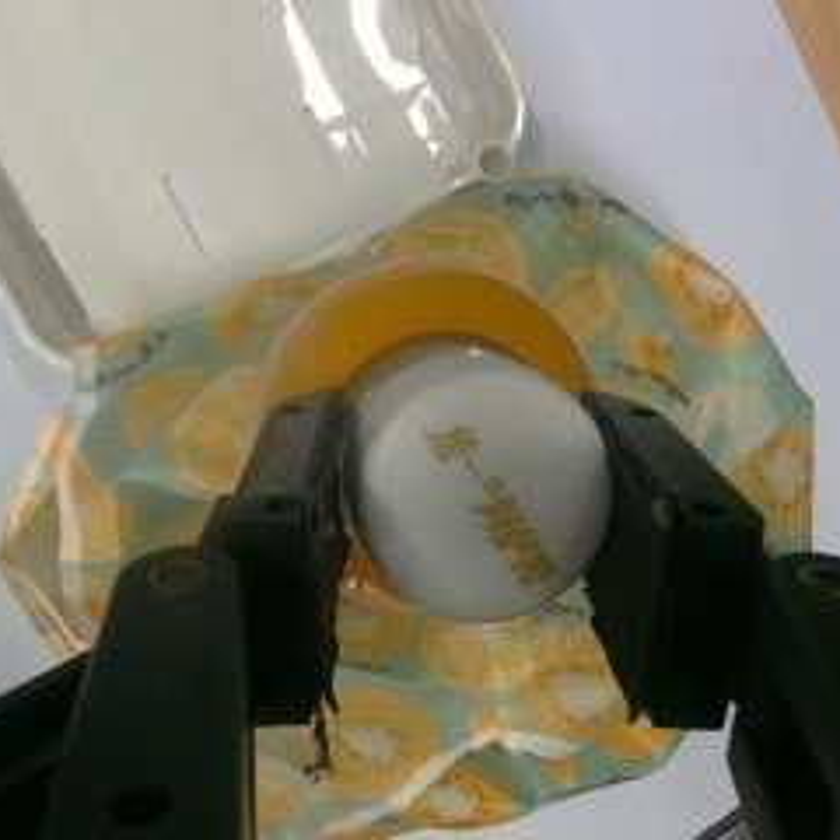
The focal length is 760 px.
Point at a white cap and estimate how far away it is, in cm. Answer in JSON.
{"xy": [481, 481], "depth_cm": 9.1}
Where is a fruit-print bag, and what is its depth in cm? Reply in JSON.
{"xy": [481, 726], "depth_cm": 26.9}
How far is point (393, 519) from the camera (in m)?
0.091
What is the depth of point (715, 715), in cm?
8.2
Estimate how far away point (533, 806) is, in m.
0.278
